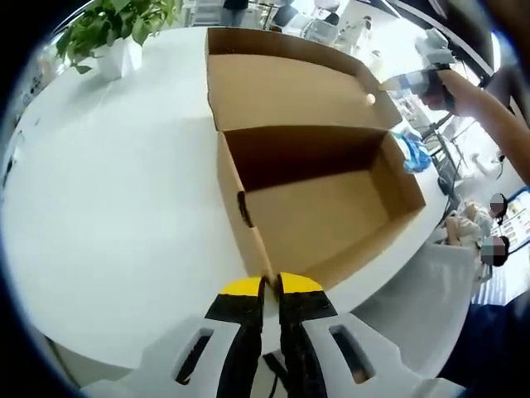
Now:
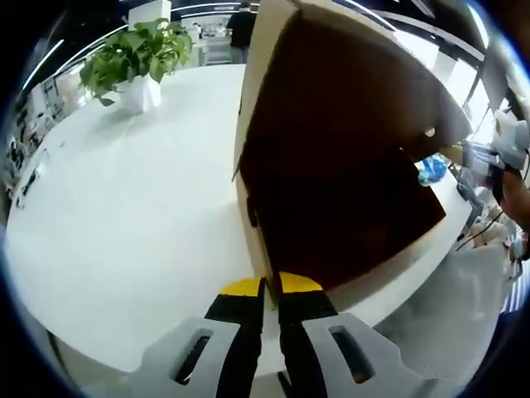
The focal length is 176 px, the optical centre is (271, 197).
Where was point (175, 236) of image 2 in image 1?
[158, 220]
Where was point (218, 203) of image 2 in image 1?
[202, 181]
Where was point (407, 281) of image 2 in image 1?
[385, 268]
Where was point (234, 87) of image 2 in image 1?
hidden
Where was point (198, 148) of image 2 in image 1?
[180, 117]
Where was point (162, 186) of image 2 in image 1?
[141, 163]
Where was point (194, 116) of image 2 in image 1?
[176, 81]
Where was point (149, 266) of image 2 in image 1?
[133, 255]
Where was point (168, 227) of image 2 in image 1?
[149, 210]
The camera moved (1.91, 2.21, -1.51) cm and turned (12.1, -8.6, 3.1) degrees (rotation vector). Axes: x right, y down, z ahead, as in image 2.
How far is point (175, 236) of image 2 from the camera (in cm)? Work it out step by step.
Match in image 1: (158, 220)
Lens distortion: too large to triangulate
Estimated depth ≈ 20.1 cm
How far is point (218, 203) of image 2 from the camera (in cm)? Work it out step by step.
Match in image 1: (202, 181)
Lens distortion: small
Without the rotation = (202, 181) rotated by (-12.1, 8.6, -3.1) degrees = (231, 221)
Parallax in y = 221 - 203 = 18 px
Pixels from centre = 221 - 197 = 24 px
Depth = (focal length × move down - pixels from centre × move ahead) / parallax = (176 × 2.21 - 24 × (-1.51)) / 18 = (388.96 - (-36.24)) / 18 = 425.2 / 18 = 23.6 cm
